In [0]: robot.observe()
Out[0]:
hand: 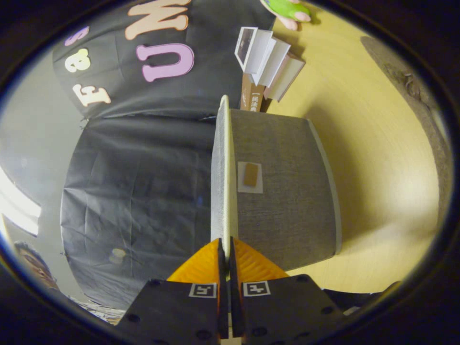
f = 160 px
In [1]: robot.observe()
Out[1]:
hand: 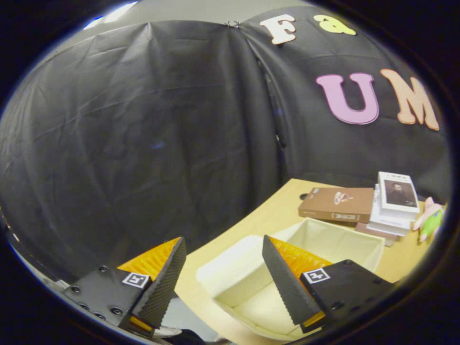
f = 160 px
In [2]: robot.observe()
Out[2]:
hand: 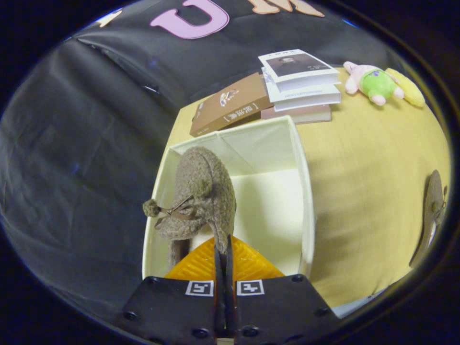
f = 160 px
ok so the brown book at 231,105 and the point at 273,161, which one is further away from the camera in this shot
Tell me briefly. The brown book at 231,105 sits farther back.
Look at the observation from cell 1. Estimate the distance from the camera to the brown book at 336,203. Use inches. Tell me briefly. Roughly 17.5 inches from the viewpoint.
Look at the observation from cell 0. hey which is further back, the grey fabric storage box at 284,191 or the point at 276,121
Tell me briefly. The point at 276,121 is more distant.
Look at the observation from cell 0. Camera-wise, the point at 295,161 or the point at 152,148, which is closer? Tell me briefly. That's the point at 295,161.
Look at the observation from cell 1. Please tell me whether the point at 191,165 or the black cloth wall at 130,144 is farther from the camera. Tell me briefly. The point at 191,165 is deeper.
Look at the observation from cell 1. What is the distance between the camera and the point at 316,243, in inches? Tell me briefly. 11.6 inches.
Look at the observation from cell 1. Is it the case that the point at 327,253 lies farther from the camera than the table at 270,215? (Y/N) N
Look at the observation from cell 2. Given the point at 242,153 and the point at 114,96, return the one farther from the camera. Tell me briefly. Looks like the point at 114,96.
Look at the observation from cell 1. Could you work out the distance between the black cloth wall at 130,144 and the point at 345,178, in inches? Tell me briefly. 42.1 inches
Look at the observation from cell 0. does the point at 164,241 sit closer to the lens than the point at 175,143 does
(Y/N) Y
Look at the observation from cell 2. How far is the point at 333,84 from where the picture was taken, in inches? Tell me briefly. 9.9 inches from the camera.
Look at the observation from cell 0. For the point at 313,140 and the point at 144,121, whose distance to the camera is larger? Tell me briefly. the point at 144,121
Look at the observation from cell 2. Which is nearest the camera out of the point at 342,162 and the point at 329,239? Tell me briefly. The point at 329,239, it seems.
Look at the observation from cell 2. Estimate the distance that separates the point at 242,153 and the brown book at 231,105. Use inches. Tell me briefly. Roughly 8.9 inches in a straight line.
